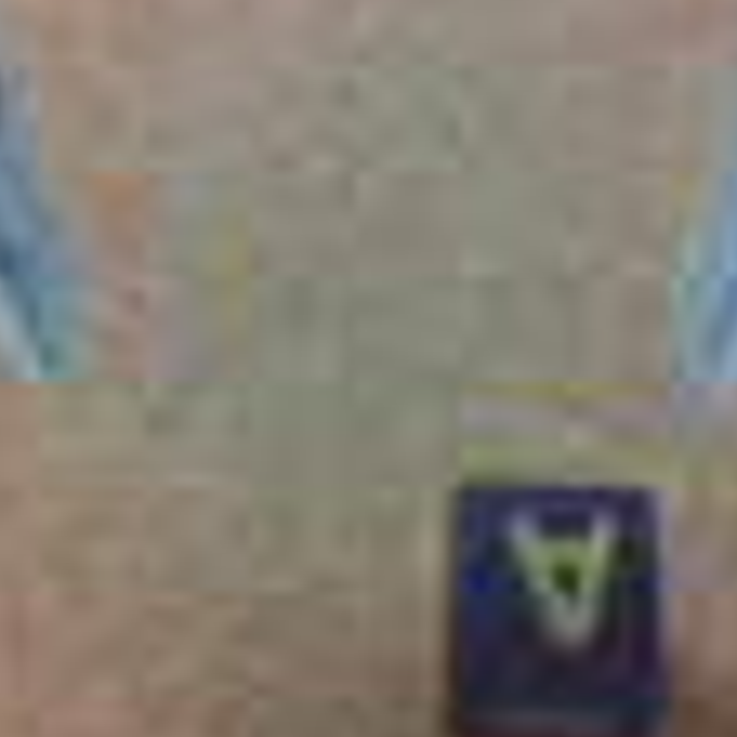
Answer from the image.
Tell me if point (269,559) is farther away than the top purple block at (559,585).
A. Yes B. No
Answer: A
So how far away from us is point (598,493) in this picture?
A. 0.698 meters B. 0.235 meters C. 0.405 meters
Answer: B
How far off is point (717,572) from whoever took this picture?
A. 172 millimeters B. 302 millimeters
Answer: B
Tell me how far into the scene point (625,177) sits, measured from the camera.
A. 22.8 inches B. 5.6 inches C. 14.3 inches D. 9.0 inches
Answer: C
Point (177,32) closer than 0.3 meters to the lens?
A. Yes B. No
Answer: B
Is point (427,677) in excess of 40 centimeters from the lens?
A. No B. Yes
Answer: A
